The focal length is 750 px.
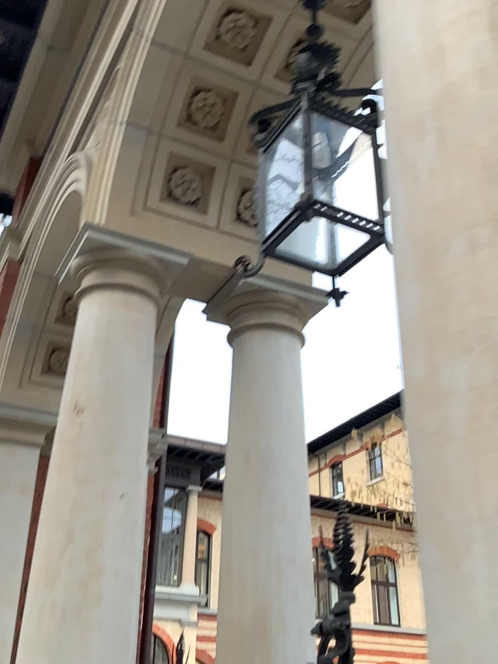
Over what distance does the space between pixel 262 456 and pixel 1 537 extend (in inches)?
89.3

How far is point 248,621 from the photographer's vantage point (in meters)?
2.84

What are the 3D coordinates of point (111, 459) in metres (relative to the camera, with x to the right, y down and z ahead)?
(-0.51, 0.47, 2.79)

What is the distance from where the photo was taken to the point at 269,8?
323 centimetres

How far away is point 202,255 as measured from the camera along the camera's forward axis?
3379 millimetres

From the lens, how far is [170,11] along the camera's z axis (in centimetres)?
319

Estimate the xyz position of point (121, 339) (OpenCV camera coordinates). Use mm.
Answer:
(-512, 30, 3016)

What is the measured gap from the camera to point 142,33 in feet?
10.8

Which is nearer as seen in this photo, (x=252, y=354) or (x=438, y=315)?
(x=438, y=315)

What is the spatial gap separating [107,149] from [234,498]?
5.42 feet

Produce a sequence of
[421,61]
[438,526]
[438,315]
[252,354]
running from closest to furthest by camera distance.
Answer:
[438,526] → [438,315] → [421,61] → [252,354]

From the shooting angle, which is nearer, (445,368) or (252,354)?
(445,368)

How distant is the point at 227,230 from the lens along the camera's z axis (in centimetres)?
349

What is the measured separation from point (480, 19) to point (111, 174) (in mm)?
2469

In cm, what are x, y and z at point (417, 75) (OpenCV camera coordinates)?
(26, -39, 113)

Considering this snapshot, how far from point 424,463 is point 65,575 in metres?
2.03

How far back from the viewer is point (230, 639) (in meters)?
2.85

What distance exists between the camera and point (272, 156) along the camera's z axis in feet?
8.80

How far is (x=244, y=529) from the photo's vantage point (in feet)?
9.80

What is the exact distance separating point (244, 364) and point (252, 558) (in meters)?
0.82

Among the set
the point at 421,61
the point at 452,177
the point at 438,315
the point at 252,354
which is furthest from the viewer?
the point at 252,354

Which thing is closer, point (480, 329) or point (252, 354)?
point (480, 329)

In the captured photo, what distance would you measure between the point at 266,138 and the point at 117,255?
880 mm
